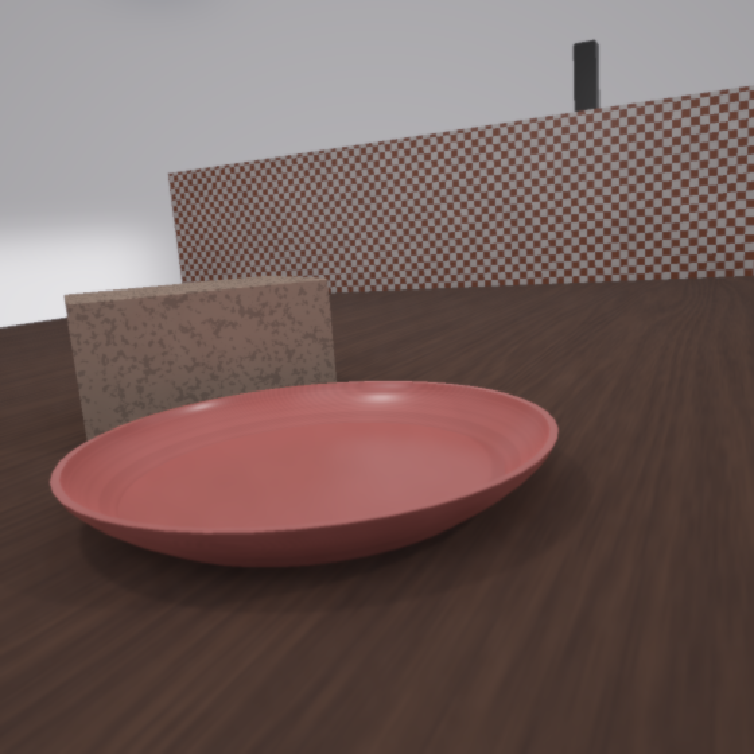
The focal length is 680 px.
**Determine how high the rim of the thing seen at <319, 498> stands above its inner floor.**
0.016 metres

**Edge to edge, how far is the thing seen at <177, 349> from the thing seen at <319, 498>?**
0.023 metres

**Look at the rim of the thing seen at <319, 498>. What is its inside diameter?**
0.167 metres

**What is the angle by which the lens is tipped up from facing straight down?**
79°

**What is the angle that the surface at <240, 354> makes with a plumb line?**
0°

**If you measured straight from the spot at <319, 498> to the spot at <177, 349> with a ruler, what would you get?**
0.141 metres

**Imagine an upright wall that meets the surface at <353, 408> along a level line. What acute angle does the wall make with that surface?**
50°

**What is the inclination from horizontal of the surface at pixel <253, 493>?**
0°

